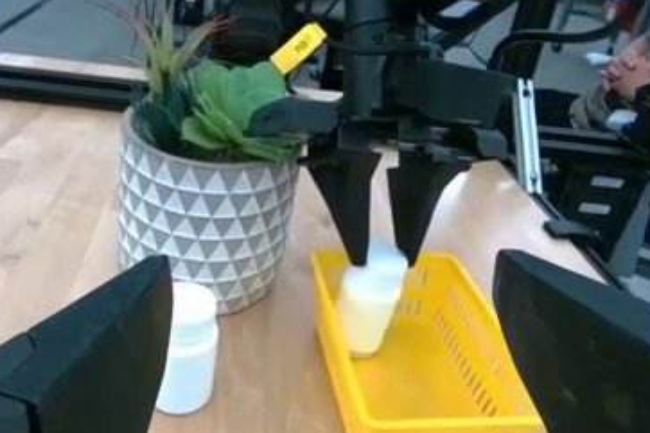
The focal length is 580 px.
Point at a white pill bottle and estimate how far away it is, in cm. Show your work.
Position in the image: (370, 300)
Edge pixels: (340, 288), (394, 309)
Apparent span = sqrt((394 - 340)**2 + (309 - 288)**2) = 58 px
True span ~ 3.8 cm
Distance = focal length * true span / apparent span = 580 * 3.8 / 58 = 38.0 cm
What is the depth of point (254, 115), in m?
0.359
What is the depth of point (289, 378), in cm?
38.7
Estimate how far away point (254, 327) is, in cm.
42.7
